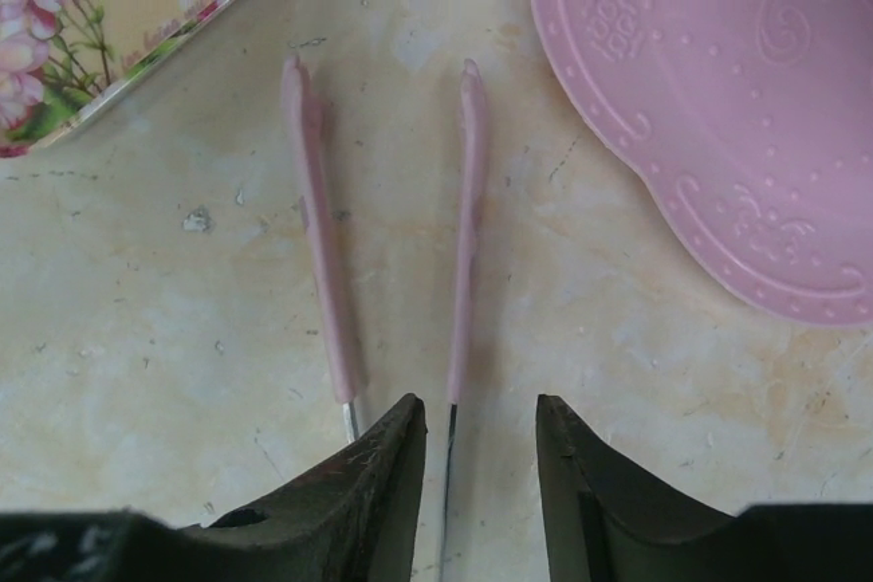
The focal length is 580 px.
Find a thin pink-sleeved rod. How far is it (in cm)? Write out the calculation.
Pixel: (303, 110)
Edges: (293, 55), (355, 397)
Size in pixels = sqrt((355 - 293)^2 + (397 - 55)^2) = 348 px
True size ≈ 10.7 cm
Depth = focal length * true size / size in pixels = 580 * 10.7 / 348 = 17.8 cm
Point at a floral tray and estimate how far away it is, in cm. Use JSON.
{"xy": [35, 59], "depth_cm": 16.7}
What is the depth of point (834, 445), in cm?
20.0
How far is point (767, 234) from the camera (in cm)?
18.5
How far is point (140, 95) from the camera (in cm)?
17.3
